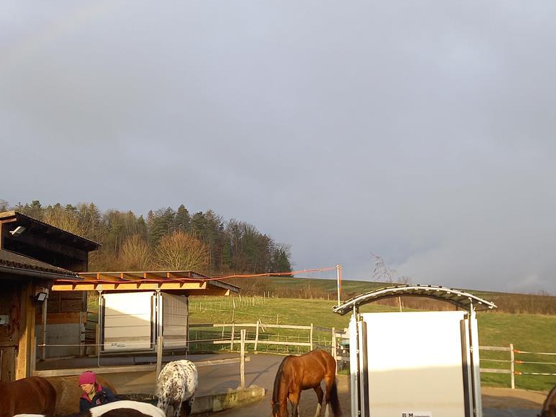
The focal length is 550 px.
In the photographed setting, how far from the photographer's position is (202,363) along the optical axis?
651 inches

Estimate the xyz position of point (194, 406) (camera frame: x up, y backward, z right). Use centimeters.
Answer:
(-461, -1275, -190)

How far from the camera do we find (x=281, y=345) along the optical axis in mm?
31017

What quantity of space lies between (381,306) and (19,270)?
43448mm

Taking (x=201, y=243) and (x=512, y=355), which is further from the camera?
(x=201, y=243)

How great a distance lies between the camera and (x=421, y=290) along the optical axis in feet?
31.3

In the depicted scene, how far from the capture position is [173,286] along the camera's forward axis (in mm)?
17714

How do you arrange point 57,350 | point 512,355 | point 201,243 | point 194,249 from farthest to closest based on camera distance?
point 201,243, point 194,249, point 57,350, point 512,355

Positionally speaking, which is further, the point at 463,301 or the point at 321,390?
the point at 321,390

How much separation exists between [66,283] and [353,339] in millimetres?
12012

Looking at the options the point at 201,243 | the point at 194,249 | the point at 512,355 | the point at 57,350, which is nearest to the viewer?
the point at 512,355

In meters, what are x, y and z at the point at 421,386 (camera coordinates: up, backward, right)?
(-2.98, -8.80, 2.39)

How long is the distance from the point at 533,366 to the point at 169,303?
18.7 m

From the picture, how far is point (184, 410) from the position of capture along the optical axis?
10977 millimetres

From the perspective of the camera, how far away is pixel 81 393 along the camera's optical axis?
33.7ft

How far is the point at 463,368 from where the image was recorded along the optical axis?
871cm

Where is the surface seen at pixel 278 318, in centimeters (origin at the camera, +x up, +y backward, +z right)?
(-840, -4149, 11)

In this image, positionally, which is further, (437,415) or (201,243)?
(201,243)

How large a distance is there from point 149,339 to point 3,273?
9558mm

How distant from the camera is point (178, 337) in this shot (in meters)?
20.2

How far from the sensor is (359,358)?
9.10 meters

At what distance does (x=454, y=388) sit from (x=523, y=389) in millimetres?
11972

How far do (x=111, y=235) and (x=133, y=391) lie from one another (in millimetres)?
62632
